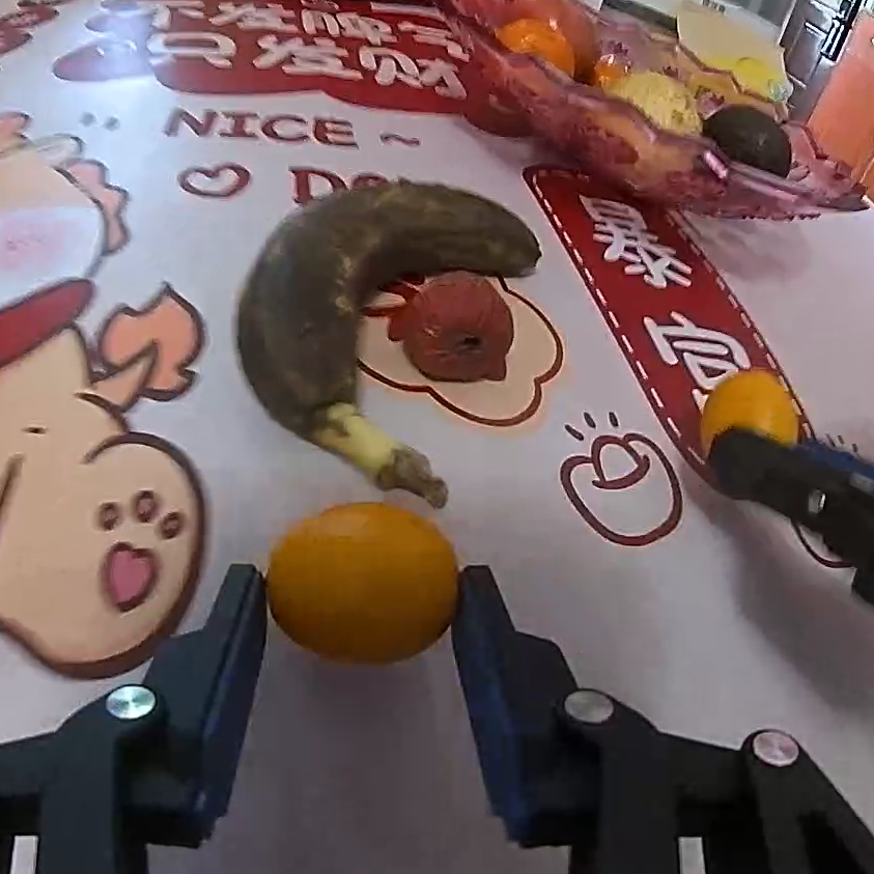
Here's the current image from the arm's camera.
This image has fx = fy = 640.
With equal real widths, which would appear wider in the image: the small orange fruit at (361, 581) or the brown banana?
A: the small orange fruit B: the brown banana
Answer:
A
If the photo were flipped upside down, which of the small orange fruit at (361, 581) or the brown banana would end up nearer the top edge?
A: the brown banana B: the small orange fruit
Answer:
B
